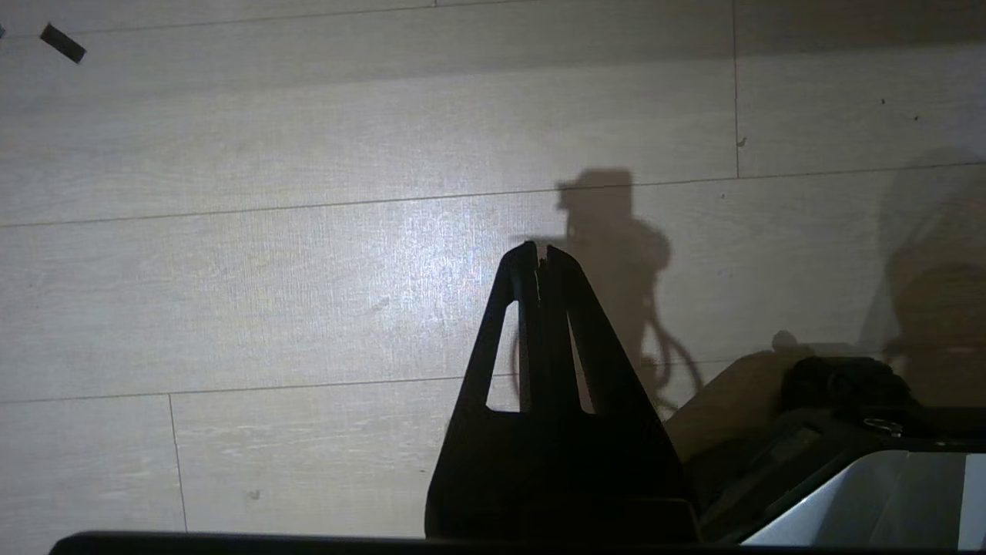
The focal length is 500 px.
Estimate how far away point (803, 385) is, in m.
0.505
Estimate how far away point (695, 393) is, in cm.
55.9
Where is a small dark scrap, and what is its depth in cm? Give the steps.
Pixel: (62, 42)
Edge pixels: (43, 29), (82, 57)
Size in pixels = sqrt((82 - 43)^2 + (57 - 29)^2) = 48 px
Real size: about 4.8 cm
Distance from the camera = focal length * real size / size in pixels = 500 * 4.8 / 48 = 50.0 cm
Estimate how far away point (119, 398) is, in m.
0.573
